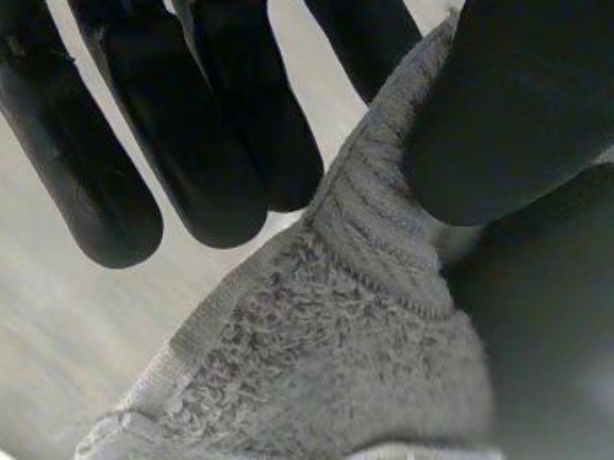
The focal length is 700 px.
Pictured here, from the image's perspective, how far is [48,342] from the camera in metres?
0.638

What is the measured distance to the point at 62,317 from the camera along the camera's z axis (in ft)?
2.092

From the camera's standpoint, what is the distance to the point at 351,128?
0.685 m

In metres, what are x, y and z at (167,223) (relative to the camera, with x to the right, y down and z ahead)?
(-0.131, -0.005, 0.651)

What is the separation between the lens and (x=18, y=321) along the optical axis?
24.72 inches

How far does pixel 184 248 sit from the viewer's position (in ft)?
2.158

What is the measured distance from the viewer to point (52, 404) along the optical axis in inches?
25.46

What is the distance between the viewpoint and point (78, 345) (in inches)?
25.41

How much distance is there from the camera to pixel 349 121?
2.241ft

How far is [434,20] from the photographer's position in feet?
2.261
